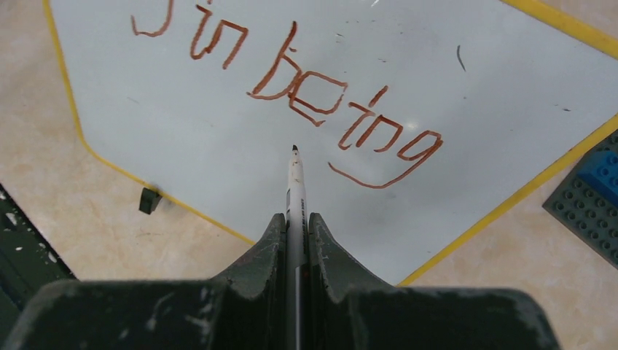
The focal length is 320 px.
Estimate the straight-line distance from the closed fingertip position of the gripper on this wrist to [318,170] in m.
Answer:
0.089

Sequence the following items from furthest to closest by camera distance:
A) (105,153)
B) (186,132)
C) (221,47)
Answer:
(105,153)
(186,132)
(221,47)

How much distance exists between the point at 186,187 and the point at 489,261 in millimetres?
336

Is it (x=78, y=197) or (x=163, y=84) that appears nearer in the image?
(x=163, y=84)

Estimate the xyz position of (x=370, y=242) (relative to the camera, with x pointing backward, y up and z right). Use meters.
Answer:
(-0.264, -0.054, 0.051)

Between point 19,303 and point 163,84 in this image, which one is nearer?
point 163,84

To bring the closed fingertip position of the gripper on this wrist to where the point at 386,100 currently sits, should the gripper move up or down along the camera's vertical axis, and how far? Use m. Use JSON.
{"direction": "up", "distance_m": 0.065}

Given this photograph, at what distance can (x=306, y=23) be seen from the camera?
171 millimetres

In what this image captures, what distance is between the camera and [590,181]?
33.4 cm

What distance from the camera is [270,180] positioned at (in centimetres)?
25.8

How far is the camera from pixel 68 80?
0.884 ft

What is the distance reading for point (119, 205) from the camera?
0.361m

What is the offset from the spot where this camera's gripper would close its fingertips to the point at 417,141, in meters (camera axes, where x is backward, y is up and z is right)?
(-0.043, 0.043, 0.070)

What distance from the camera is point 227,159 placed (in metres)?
0.261

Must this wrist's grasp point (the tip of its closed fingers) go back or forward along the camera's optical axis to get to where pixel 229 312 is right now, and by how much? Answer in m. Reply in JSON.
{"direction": "back", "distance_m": 0.116}

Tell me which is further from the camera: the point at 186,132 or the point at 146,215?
the point at 146,215

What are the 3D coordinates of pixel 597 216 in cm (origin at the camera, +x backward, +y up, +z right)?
(-34.0, -4.3, 31.4)

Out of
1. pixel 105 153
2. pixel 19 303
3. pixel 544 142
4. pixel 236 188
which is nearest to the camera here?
pixel 544 142

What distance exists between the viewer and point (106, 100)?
269 millimetres

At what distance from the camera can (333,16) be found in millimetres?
164

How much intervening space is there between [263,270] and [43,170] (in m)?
0.412

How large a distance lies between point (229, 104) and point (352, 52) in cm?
9.7

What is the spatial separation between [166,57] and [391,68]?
15.4cm

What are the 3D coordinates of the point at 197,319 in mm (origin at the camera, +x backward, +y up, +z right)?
(-32, -14, -11)

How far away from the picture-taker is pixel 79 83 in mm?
266

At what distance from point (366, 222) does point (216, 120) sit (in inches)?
5.53

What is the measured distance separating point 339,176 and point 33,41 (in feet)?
1.343
